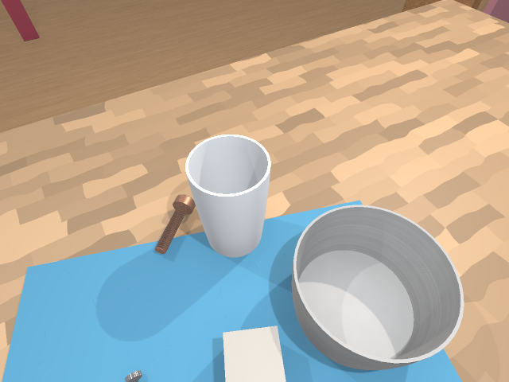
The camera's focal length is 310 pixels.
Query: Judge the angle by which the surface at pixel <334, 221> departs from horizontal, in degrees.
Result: 87 degrees
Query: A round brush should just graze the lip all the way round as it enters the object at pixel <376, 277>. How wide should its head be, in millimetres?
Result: 118 mm
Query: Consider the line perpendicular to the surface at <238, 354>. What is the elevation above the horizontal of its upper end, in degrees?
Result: 90 degrees
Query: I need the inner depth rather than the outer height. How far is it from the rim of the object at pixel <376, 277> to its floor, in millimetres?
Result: 66 mm
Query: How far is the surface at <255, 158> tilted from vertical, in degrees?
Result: 1 degree
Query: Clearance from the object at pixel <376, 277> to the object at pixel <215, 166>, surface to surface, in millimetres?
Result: 40 mm
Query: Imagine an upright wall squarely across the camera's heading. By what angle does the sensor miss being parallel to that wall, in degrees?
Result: 51 degrees
